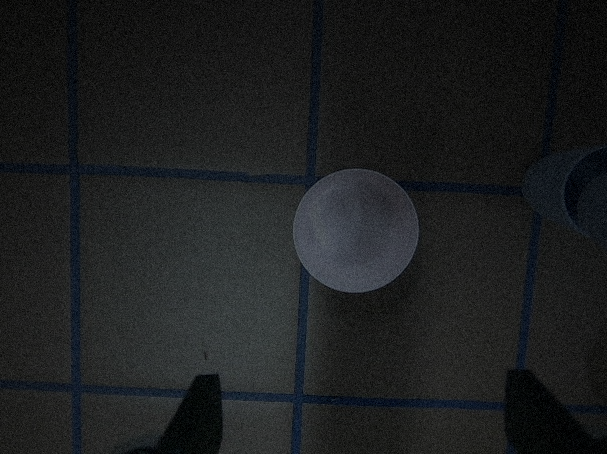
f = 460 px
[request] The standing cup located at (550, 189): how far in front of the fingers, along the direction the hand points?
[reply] 10.0 inches.
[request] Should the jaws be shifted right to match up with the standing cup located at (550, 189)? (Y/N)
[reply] Y.
